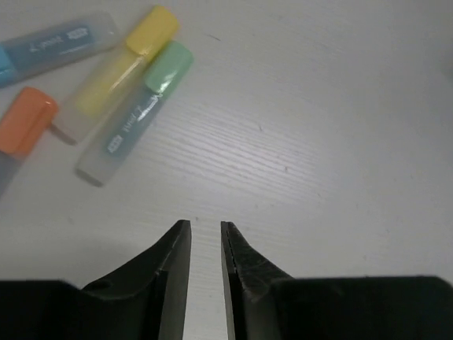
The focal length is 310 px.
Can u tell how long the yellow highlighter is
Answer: Around 4.6 inches long.
